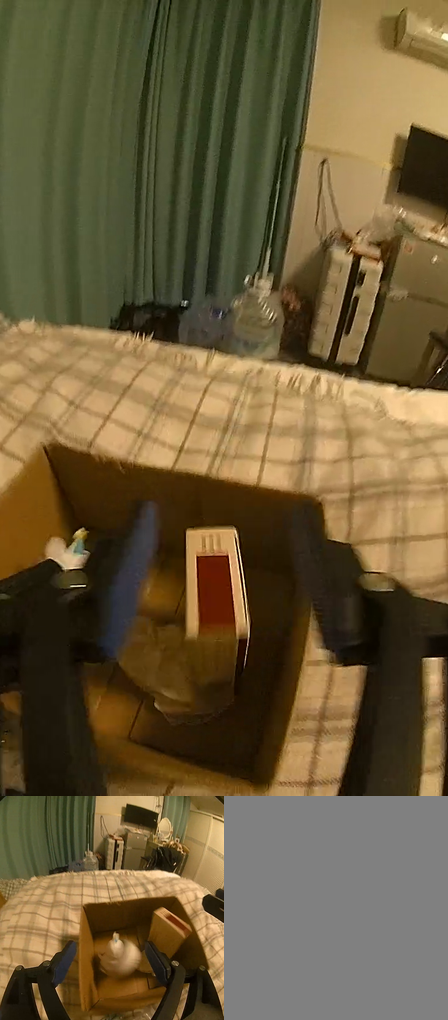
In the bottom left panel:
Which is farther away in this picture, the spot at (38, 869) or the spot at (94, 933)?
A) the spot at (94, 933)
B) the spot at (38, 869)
B) the spot at (38, 869)
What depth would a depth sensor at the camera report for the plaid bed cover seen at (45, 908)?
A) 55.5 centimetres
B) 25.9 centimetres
B) 25.9 centimetres
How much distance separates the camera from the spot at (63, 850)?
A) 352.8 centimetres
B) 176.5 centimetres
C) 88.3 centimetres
B) 176.5 centimetres
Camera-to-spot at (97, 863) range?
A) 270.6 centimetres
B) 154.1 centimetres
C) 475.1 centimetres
B) 154.1 centimetres
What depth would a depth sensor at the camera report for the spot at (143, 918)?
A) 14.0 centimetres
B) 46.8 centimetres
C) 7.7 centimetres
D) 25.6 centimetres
D) 25.6 centimetres
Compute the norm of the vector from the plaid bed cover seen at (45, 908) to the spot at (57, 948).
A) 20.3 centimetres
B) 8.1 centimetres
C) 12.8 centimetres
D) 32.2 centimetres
C) 12.8 centimetres
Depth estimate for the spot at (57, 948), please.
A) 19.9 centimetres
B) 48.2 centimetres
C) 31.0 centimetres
A) 19.9 centimetres
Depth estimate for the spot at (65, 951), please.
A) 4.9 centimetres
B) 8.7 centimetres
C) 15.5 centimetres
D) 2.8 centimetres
B) 8.7 centimetres
